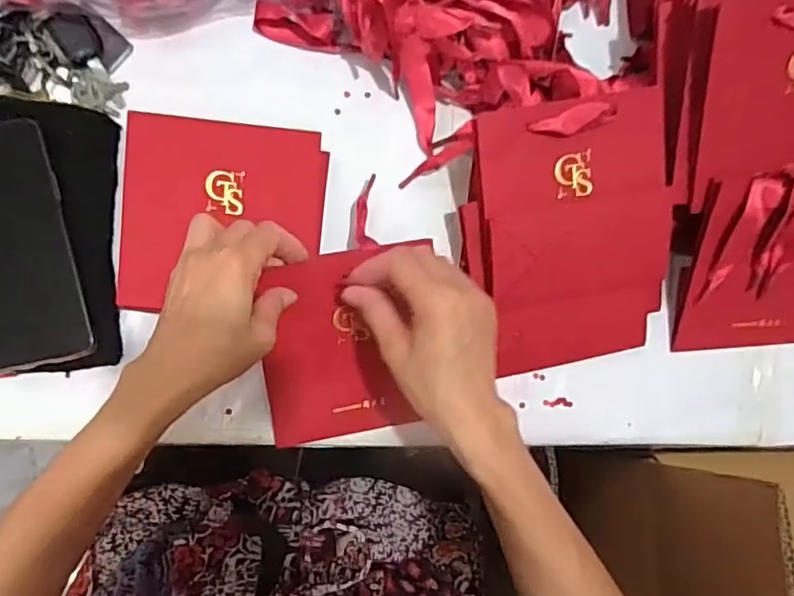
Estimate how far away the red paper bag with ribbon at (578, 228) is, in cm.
44.6
